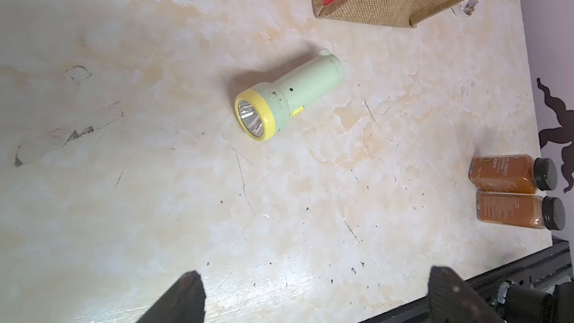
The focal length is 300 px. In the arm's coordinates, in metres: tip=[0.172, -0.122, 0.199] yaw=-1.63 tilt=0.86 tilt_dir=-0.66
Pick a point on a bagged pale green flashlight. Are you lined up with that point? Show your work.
Bagged pale green flashlight: at (269, 102)
Where the gripper would land if it went straight down: (188, 228)
Error right in the picture ≈ 0.048 m
Error up in the picture ≈ 0.096 m
Picture right, in the arm's axes = (cos(yaw), sin(yaw)) = (cos(-1.63), sin(-1.63)) = (-0.059, -0.998)
Picture up, in the arm's axes = (-sin(yaw), cos(yaw)) = (0.998, -0.059)
Move = error right × picture right + error up × picture up = 0.048 × (-0.059, -0.998) + 0.096 × (0.998, -0.059) = (0.093, -0.054) m
Goal = tip + move = (0.172, -0.122) + (0.093, -0.054) = (0.265, -0.176) m
Distance to move = √(0.093² + (-0.054)²) = 0.108 m
Lined up (within 0.02 m)? 0.108 ≥ 0.02, so no
